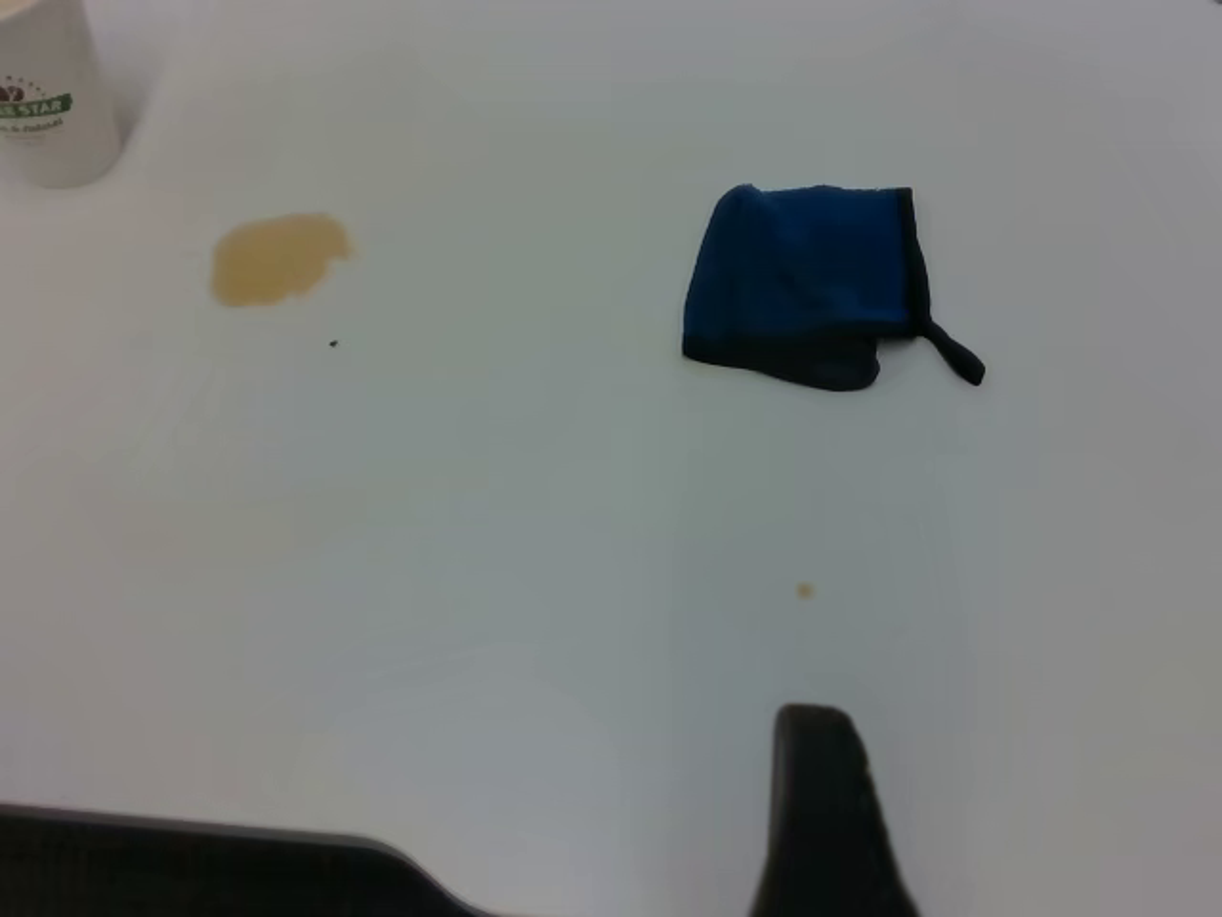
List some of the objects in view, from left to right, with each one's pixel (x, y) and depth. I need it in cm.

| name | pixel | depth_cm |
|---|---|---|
| white paper cup | [58, 121] | 61.2 |
| blue cloth | [800, 285] | 59.9 |

